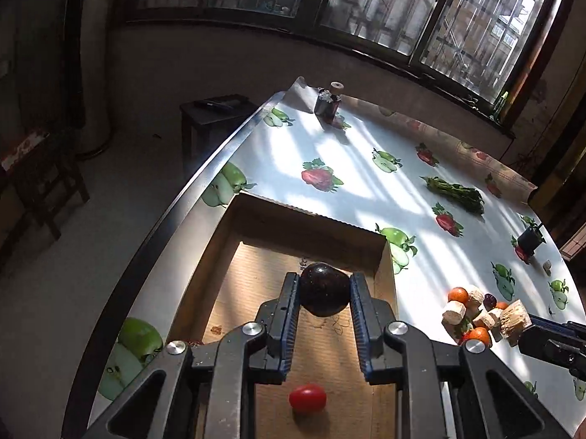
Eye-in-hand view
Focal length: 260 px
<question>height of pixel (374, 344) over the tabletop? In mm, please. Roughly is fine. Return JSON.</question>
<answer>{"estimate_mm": 184}</answer>
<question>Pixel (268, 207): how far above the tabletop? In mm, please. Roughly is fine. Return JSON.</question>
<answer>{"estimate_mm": 32}</answer>
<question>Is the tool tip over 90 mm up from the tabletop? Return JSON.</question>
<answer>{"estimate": true}</answer>
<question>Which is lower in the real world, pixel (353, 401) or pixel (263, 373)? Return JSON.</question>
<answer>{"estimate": "pixel (353, 401)"}</answer>
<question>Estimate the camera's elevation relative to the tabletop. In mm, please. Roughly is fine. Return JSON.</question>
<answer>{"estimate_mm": 257}</answer>
